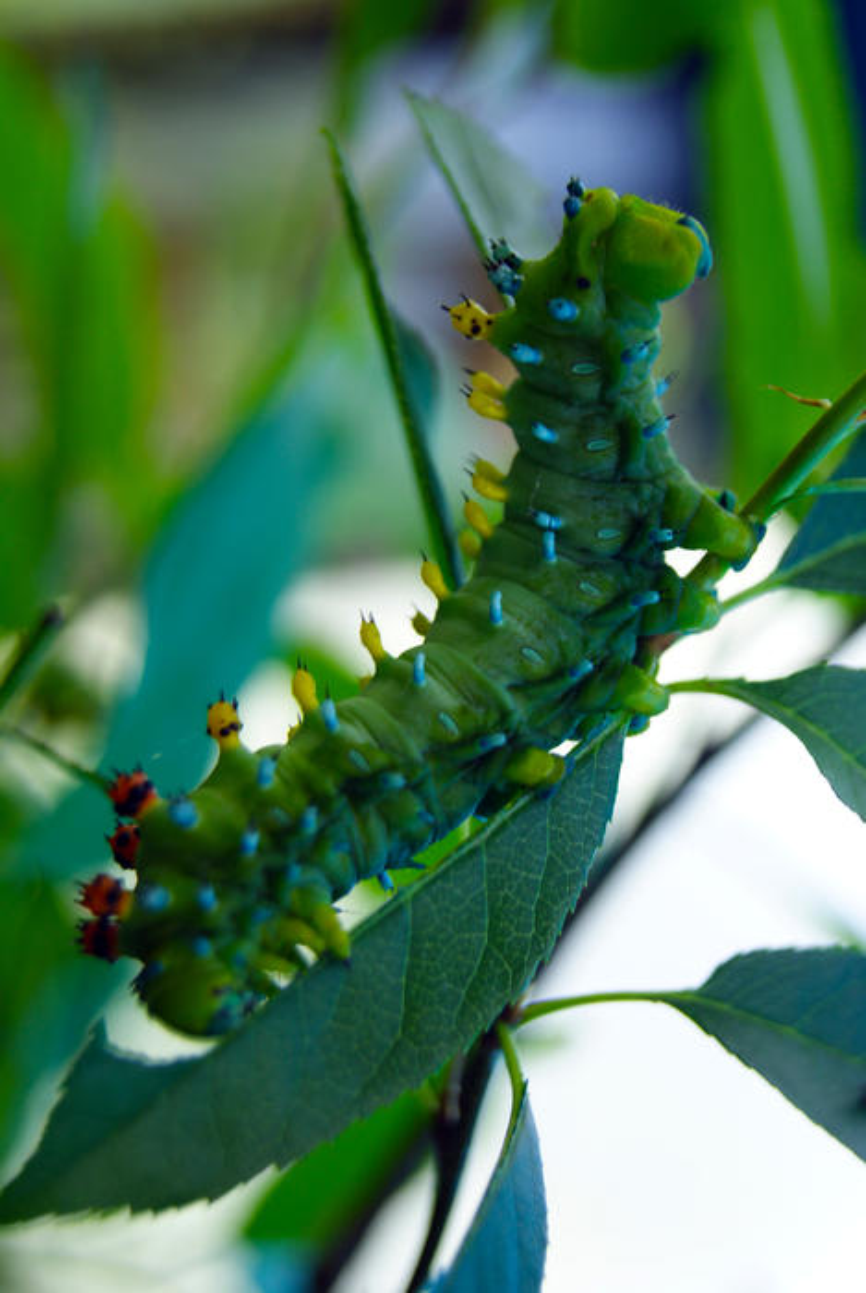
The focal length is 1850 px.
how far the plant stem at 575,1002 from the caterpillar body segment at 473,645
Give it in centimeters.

Approx. 3.0 centimeters.

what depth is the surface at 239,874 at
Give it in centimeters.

Approx. 14.4 centimeters.

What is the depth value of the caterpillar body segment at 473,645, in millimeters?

Approx. 152 millimeters.

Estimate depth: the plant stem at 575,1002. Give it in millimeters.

Approx. 151 millimeters.

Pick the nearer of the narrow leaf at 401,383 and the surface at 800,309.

The narrow leaf at 401,383.

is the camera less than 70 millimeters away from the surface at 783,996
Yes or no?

No.

